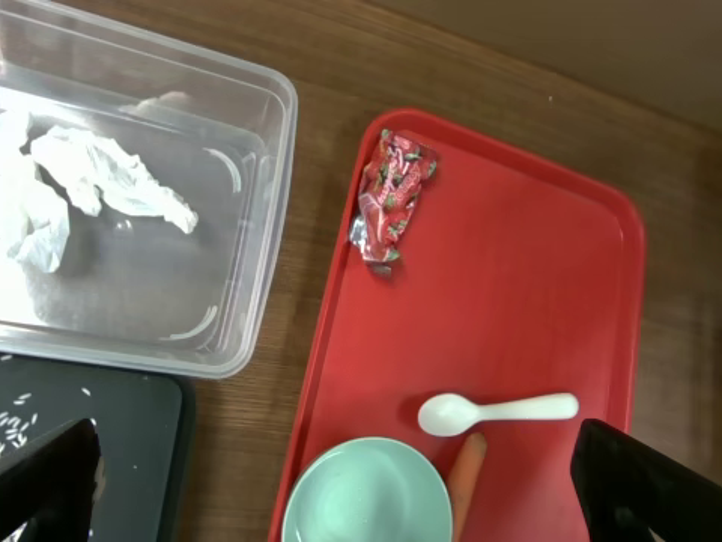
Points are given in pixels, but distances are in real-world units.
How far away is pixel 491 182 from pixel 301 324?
0.219m

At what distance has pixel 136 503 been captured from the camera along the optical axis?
318 millimetres

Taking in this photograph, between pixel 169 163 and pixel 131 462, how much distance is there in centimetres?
21.3

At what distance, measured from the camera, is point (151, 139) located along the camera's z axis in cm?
35.5

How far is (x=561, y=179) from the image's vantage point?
1.555 feet

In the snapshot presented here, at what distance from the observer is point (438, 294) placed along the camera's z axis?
41.8 centimetres

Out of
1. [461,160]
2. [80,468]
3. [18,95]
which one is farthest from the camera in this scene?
[461,160]

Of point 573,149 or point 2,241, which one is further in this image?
point 573,149

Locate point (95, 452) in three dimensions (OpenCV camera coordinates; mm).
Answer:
(-51, 35, 91)

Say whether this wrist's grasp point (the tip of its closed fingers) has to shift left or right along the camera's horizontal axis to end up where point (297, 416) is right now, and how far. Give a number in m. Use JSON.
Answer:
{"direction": "left", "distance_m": 0.042}

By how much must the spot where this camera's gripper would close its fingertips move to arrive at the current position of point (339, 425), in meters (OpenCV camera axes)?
(-0.012, 0.084, 0.277)

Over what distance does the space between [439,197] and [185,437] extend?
28.0 cm

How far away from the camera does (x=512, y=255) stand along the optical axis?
448mm

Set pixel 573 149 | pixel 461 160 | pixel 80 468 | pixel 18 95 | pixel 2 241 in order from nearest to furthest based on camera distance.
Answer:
1. pixel 80 468
2. pixel 2 241
3. pixel 18 95
4. pixel 461 160
5. pixel 573 149

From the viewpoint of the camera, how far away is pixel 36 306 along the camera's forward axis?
0.316 meters

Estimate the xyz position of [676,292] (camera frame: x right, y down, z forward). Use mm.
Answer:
(322, 22, 509)

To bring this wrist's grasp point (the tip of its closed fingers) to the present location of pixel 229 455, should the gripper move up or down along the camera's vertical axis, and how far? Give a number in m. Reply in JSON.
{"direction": "down", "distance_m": 0.098}

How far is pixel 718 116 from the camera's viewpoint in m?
0.539

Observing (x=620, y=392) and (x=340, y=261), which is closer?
(x=340, y=261)

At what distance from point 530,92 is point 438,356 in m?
0.278

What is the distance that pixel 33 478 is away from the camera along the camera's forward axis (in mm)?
73

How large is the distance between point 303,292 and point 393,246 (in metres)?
0.082

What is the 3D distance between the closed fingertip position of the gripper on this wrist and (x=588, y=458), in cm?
4.7

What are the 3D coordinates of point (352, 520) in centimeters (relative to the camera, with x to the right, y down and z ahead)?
(-0.6, 18.2, 35.5)

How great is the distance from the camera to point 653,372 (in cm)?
48.3

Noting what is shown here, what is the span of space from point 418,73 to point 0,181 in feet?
1.122

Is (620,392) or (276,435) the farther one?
(620,392)
